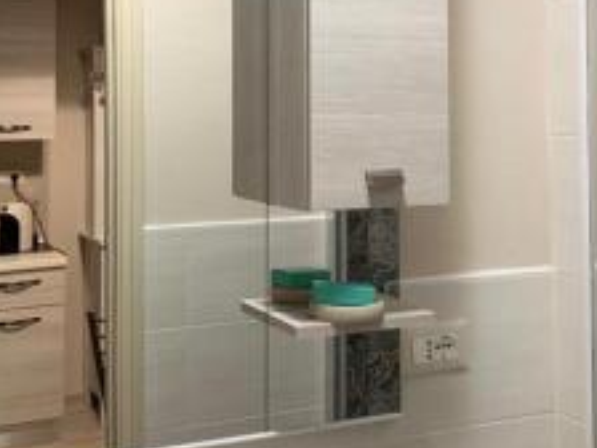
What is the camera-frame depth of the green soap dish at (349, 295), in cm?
148.8
